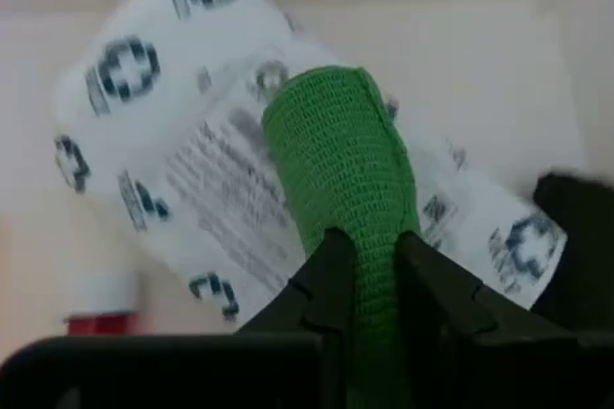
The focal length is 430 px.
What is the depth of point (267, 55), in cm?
15.6
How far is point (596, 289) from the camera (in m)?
0.171
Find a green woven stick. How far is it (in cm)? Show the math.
Position in the image: (339, 154)
Edges: (313, 71), (404, 362)
Size in pixels = sqrt((404 - 313)^2 + (362 - 71)^2) = 305 px
Real size: about 7.8 cm
Depth = focal length * real size / size in pixels = 430 * 7.8 / 305 = 11.0 cm
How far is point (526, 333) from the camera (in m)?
0.057
